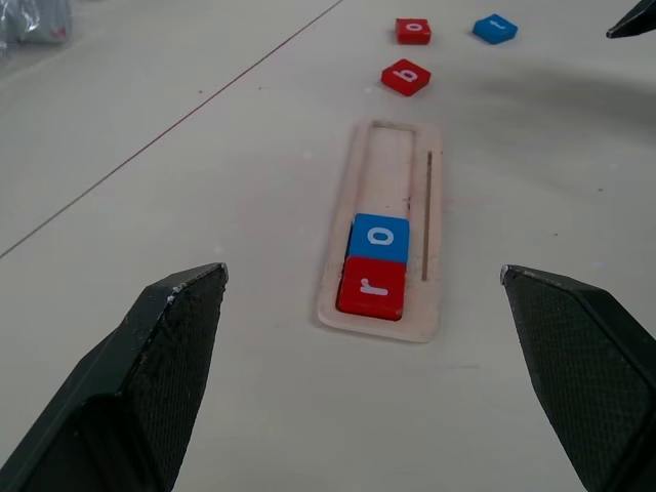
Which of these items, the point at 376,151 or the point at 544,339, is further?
the point at 376,151

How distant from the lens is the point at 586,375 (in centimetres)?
6.9

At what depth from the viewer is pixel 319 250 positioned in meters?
0.21

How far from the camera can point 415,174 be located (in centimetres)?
25.5

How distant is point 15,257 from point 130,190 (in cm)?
6.9

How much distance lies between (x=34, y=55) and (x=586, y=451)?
0.43 meters

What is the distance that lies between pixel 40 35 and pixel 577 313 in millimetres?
398

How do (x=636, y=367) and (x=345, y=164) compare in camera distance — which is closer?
(x=636, y=367)

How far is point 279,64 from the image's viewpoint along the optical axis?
33.1cm

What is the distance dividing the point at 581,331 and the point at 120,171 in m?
0.26

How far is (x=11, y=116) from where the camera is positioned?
28.2 centimetres

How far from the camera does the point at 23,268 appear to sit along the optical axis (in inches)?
8.07

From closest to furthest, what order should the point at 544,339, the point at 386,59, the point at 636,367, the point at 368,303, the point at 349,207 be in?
the point at 636,367
the point at 544,339
the point at 368,303
the point at 349,207
the point at 386,59

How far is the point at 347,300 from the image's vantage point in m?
0.19

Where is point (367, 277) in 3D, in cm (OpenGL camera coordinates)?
(2.0, -1.5, -20.0)

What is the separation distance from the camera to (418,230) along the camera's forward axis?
0.743 feet

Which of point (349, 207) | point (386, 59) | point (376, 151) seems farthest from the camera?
point (386, 59)

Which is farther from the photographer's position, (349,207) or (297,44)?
(297,44)

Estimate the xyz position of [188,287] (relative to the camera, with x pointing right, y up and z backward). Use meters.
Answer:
(-0.027, -0.008, -0.078)

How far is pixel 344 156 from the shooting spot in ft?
0.87

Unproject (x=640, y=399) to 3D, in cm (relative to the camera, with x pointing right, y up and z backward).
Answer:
(4.6, -2.2, -5.8)

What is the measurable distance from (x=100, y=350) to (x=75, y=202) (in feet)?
0.69
